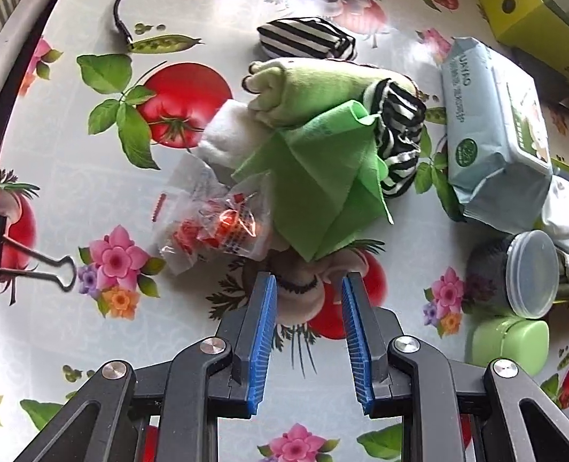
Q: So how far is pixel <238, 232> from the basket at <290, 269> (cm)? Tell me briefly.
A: The camera can't see the basket from here.
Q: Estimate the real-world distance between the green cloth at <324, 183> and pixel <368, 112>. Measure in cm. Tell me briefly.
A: 4.7 cm or so.
